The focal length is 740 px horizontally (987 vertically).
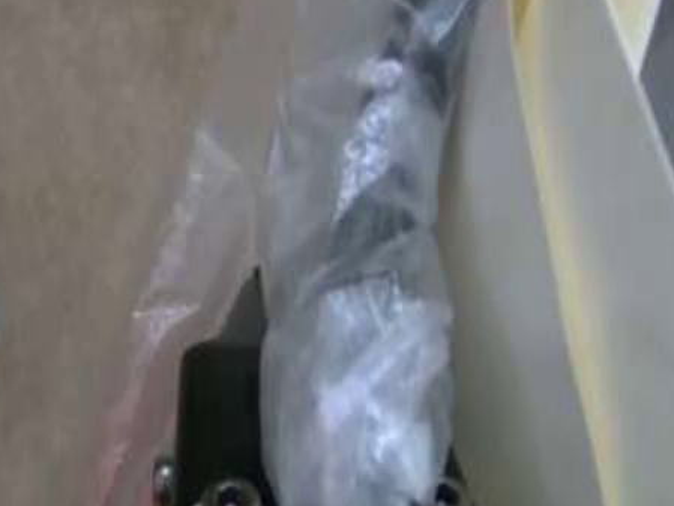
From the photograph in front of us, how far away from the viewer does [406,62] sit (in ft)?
0.524

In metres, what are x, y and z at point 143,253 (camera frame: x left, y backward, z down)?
(0.154, -0.573, -0.001)

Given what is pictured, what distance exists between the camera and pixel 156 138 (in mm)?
634

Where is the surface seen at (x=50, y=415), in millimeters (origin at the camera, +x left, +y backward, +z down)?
(202, -491, 85)

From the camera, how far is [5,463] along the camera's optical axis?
0.460 metres

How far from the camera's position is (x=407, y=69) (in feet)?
0.522

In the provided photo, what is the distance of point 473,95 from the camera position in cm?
15.9

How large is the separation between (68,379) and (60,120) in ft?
0.569

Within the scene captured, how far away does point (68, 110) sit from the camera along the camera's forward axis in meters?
0.596

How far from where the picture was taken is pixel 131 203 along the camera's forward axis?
59.3cm

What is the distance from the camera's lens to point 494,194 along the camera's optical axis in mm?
153

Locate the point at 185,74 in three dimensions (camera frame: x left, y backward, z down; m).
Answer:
(0.142, -0.682, -0.125)

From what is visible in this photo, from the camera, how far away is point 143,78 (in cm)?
65.2
